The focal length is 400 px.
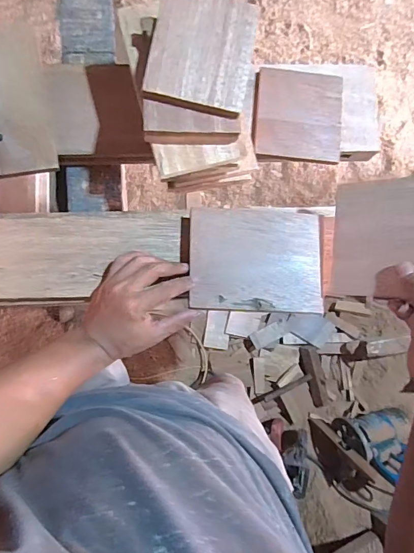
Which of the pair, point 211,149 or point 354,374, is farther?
point 354,374

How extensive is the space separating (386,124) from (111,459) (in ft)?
5.033

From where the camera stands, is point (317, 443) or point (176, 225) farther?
point (317, 443)

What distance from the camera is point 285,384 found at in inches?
50.58

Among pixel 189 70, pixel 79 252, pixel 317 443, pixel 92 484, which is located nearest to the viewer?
pixel 92 484

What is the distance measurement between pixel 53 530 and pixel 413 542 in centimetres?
33.1

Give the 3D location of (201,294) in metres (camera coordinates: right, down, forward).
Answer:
(-0.008, 0.024, 0.513)

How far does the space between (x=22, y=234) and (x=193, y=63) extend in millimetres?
287

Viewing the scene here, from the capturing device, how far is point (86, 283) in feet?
1.706

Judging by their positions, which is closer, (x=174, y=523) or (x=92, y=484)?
(x=174, y=523)

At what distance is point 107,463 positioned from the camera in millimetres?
283

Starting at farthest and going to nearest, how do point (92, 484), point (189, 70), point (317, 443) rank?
1. point (317, 443)
2. point (189, 70)
3. point (92, 484)

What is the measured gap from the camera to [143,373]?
124.1 cm

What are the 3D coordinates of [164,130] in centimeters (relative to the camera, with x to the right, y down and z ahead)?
(-4.7, -15.6, 45.4)

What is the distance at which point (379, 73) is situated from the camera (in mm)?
1502

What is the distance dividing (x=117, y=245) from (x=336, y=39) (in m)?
1.351

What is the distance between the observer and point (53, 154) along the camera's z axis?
541 millimetres

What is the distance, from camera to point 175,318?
0.504 metres

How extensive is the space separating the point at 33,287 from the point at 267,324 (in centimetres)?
91.4

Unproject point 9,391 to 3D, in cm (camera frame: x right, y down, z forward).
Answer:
(-18.3, 10.6, 35.5)

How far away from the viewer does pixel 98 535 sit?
224mm

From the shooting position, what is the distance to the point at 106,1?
2.049 ft

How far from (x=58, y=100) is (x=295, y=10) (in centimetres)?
122.3
